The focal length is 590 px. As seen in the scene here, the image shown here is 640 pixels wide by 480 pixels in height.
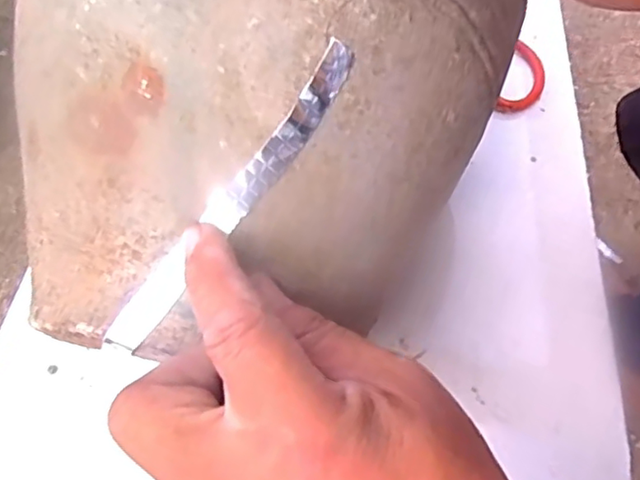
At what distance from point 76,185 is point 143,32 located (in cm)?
6.0

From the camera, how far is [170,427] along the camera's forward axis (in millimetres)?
166

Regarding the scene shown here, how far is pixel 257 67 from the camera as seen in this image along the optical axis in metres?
0.200

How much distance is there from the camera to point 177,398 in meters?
0.172

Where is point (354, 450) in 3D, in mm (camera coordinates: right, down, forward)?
(9, 55, 154)

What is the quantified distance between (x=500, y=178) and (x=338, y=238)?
23.6 centimetres

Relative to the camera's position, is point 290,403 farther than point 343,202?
No

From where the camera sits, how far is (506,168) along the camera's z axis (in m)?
0.421

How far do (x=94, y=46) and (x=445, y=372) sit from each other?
0.808 ft

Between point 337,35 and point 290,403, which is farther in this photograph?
point 337,35

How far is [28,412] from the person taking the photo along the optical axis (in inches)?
13.73

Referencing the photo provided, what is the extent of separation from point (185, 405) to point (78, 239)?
0.266ft

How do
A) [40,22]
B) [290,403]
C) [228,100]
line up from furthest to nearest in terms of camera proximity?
[40,22] → [228,100] → [290,403]

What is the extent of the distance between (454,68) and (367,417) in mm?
147

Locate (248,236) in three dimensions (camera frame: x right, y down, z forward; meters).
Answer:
(-0.025, -0.001, 0.208)

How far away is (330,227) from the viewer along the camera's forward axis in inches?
8.58

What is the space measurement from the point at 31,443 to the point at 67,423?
0.82 inches

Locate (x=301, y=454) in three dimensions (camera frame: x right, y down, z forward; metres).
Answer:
(-0.005, 0.055, 0.151)

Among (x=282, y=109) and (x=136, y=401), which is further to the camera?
(x=282, y=109)

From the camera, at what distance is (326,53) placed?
0.672 ft

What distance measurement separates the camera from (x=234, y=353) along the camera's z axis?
16.6 centimetres

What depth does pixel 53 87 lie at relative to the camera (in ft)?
0.712

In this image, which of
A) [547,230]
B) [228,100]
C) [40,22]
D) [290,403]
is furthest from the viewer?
[547,230]
